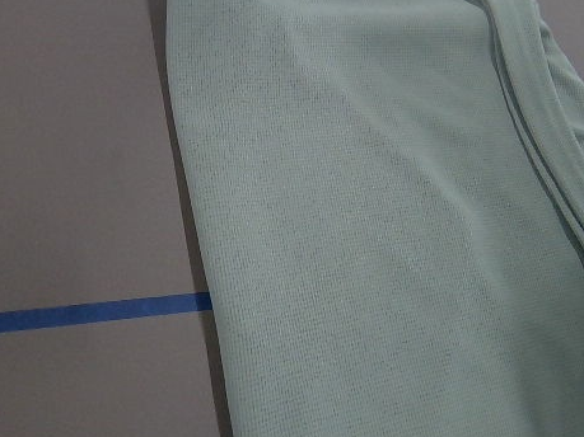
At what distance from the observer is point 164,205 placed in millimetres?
336

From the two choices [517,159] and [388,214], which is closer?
[388,214]

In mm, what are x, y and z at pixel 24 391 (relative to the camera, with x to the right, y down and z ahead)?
(-129, 84, 286)

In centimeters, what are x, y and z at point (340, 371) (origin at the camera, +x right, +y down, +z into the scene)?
(2.7, 8.5, 33.3)

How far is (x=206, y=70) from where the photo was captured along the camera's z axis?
0.372 meters

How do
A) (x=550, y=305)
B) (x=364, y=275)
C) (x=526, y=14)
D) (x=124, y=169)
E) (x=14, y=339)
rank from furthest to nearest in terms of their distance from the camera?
(x=526, y=14), (x=550, y=305), (x=364, y=275), (x=124, y=169), (x=14, y=339)

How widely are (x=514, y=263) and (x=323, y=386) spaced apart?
6.21 inches

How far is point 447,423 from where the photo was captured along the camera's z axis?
345 mm

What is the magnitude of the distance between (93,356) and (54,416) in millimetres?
32

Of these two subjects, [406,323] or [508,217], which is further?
[508,217]

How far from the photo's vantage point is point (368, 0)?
0.434 m

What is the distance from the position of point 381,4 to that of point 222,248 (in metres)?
0.231

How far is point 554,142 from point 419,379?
0.209m

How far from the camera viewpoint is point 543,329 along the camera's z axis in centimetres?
38.4

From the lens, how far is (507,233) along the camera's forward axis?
0.400 metres

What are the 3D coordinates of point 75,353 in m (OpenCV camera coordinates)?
(-0.108, 0.068, 0.298)

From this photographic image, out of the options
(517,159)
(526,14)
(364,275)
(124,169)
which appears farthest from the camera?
(526,14)

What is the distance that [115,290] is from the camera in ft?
1.027

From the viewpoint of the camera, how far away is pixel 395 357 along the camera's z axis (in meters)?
0.346

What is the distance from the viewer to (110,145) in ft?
1.108

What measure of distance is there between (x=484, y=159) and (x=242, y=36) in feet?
0.615

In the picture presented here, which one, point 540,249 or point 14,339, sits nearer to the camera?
point 14,339

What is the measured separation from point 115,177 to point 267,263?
0.100m
